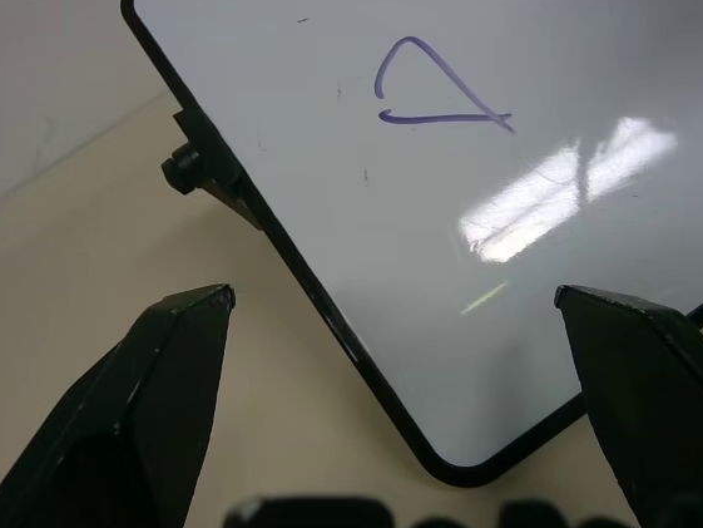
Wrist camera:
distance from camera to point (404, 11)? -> About 15.9 centimeters.
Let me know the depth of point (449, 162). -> About 14.5 centimeters.
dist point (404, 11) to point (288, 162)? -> About 6.4 centimeters.
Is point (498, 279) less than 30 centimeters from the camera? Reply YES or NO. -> YES.
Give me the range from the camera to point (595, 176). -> About 13.9 centimeters.
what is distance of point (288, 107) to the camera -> About 15.5 centimeters.
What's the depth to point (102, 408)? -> About 6.2 centimeters.
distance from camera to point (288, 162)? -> About 15.0 centimeters.
